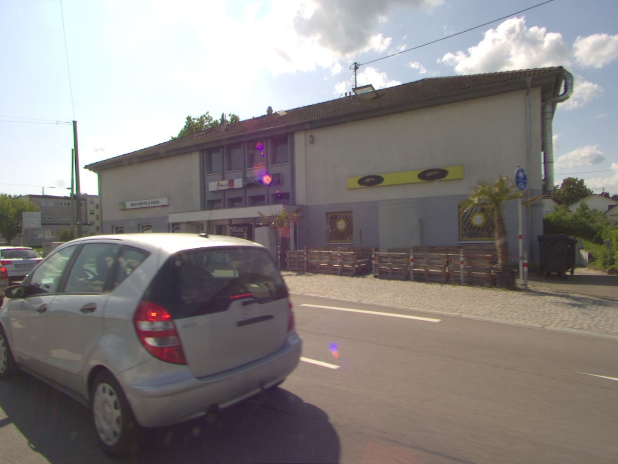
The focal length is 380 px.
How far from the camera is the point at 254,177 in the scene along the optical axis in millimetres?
20388

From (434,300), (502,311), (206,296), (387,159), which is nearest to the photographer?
(206,296)

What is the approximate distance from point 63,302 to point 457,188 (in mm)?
15158

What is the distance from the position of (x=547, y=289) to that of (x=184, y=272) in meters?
9.95

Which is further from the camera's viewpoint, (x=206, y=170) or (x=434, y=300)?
(x=206, y=170)

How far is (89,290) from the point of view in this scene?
338 centimetres

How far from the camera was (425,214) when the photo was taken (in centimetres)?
1631

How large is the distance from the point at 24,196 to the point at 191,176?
68.2m

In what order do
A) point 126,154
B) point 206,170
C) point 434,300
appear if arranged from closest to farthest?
point 434,300
point 206,170
point 126,154

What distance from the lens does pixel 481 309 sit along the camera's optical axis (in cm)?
817

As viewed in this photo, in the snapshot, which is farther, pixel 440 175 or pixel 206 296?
pixel 440 175

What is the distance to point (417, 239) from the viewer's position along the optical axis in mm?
16677

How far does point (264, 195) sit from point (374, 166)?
20.7ft

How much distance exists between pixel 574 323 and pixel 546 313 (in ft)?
2.12

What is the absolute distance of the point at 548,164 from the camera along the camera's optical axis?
14.7 meters

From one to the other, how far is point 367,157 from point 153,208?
49.1 feet

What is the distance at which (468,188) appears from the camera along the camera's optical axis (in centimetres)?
1551

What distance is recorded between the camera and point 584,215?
1481 inches

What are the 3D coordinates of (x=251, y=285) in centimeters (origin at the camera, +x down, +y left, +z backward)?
(52, 58, -381)

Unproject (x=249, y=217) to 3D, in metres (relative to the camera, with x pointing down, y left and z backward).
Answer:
(-0.70, 3.05, -19.39)

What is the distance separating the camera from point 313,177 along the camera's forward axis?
62.2ft

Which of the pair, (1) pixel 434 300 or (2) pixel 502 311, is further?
(1) pixel 434 300

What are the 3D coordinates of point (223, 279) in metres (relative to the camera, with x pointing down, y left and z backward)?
(0.50, 0.93, -4.07)
